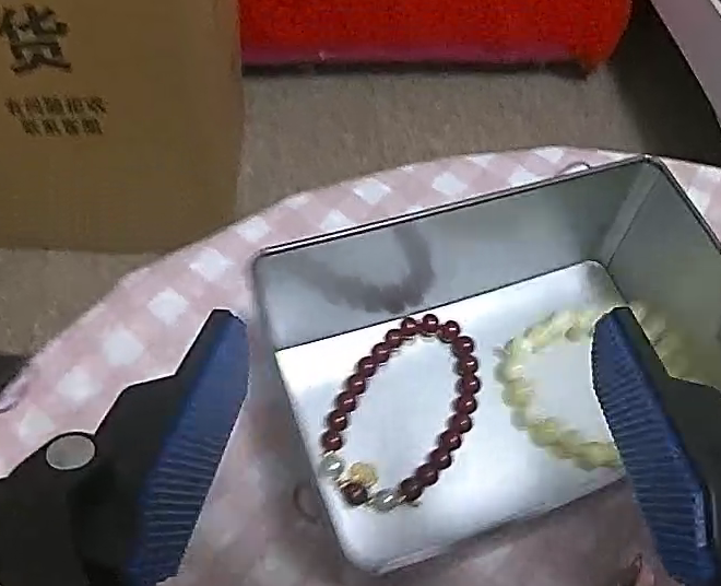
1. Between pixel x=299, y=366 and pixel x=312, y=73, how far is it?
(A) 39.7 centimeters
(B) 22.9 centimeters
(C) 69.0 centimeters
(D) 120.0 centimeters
D
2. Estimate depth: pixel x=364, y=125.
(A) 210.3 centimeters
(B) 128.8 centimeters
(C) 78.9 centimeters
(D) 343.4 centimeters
B
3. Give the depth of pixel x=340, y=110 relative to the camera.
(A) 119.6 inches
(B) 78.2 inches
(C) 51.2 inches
C
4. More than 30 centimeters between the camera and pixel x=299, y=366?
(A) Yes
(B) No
B
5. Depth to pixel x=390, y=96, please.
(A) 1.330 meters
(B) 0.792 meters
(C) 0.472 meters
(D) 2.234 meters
A
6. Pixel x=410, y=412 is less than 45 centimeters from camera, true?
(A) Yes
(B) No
A
